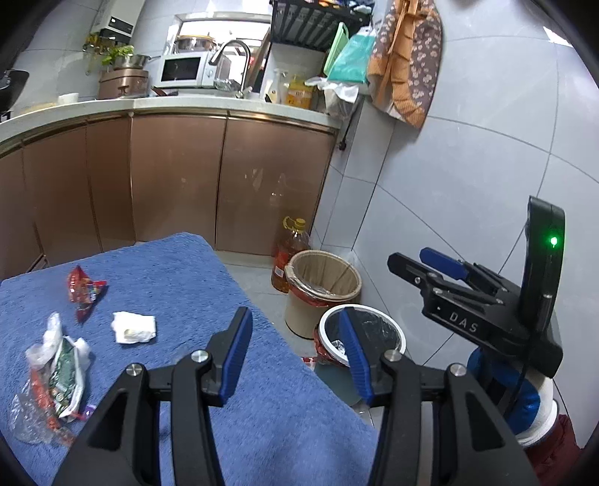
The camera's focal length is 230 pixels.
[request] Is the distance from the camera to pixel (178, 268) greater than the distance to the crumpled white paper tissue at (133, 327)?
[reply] Yes.
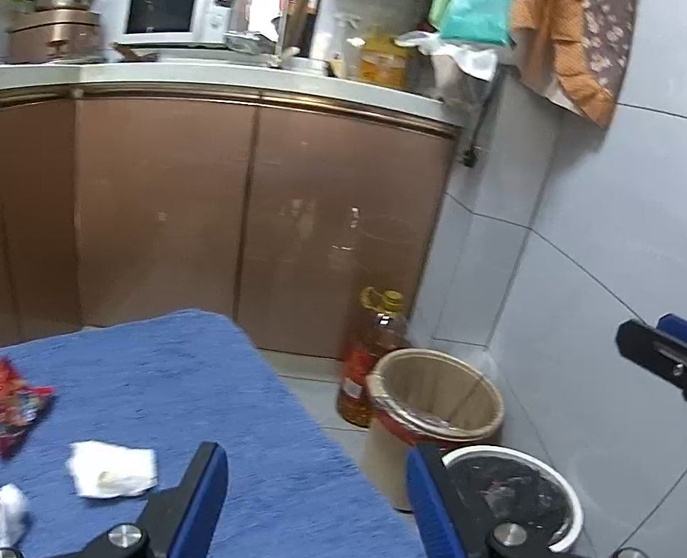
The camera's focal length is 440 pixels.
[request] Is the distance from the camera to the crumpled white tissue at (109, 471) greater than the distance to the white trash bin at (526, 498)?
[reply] No.
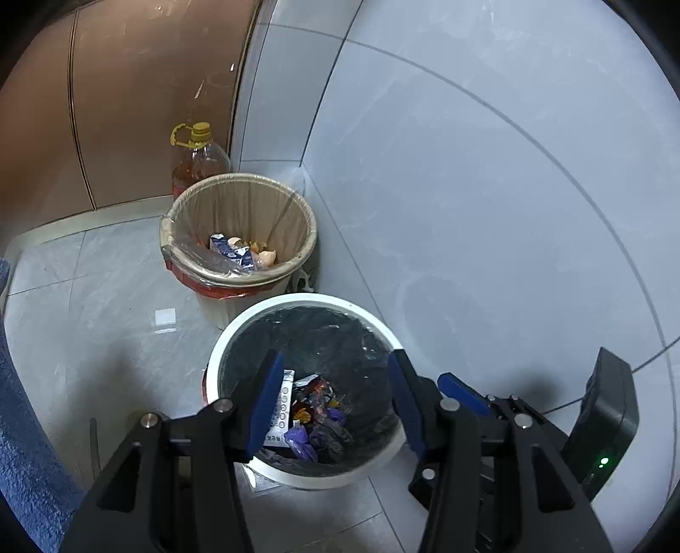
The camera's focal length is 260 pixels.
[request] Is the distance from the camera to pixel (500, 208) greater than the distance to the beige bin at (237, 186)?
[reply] No.
